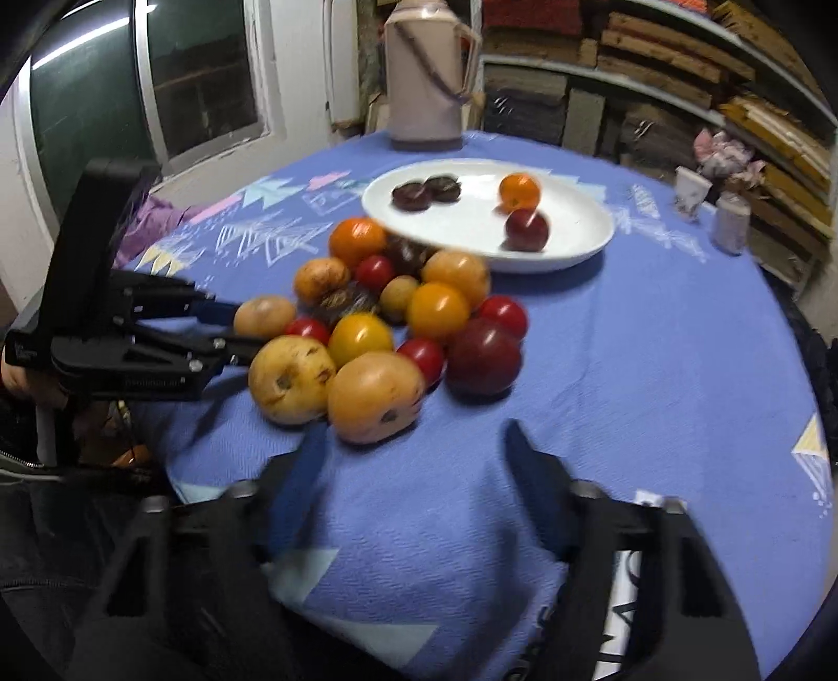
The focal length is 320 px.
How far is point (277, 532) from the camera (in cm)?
6.8
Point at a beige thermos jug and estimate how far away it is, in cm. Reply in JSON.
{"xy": [429, 88], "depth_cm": 46.2}
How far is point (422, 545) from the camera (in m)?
0.117
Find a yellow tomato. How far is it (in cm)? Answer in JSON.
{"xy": [438, 310], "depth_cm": 17.7}
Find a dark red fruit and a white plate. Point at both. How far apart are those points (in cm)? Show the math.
Dark red fruit: at (498, 308), depth ≈ 18.5 cm
White plate: at (470, 226), depth ≈ 30.2 cm
Difference in the image plane ≈ 9.7 cm
Depth difference = 30.2 - 18.5 = 11.7 cm
Straight-line distance = sqrt(difference in the image plane^2 + depth difference^2) = sqrt(9.7^2 + 11.7^2) = 15.2 cm
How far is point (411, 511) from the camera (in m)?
0.129
